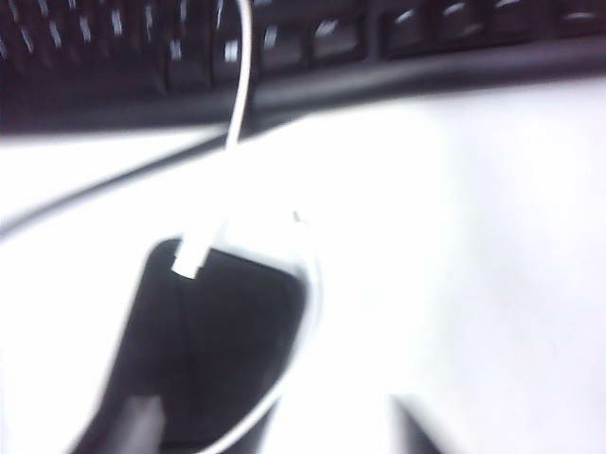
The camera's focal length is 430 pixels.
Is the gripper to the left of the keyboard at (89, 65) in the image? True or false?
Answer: false
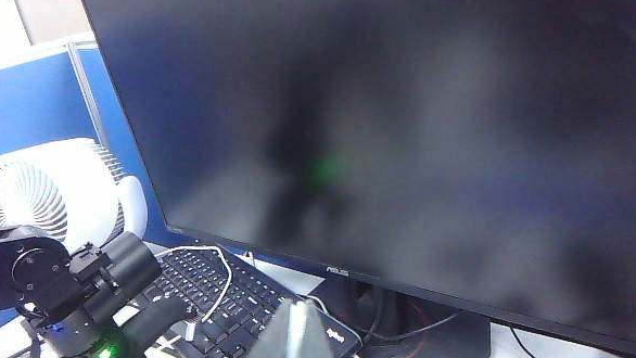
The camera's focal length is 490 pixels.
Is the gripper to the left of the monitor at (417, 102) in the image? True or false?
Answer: true
